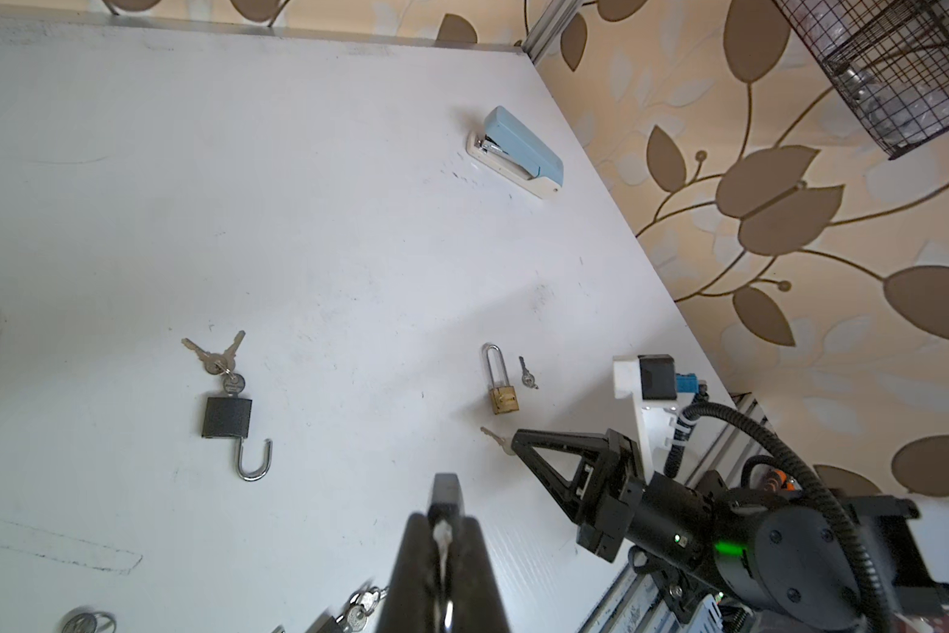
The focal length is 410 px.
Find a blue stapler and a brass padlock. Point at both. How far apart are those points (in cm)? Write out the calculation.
Blue stapler: pixel (505, 148), depth ≈ 56.8 cm
Brass padlock: pixel (502, 392), depth ≈ 44.6 cm
Gap in the image plane ≈ 29.5 cm
Depth gap = 56.8 - 44.6 = 12.2 cm
Straight-line distance = sqrt(gap in the image plane^2 + depth gap^2) = sqrt(29.5^2 + 12.2^2) = 31.9 cm
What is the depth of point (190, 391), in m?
0.319
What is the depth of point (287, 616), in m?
0.296
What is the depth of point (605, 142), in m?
0.783
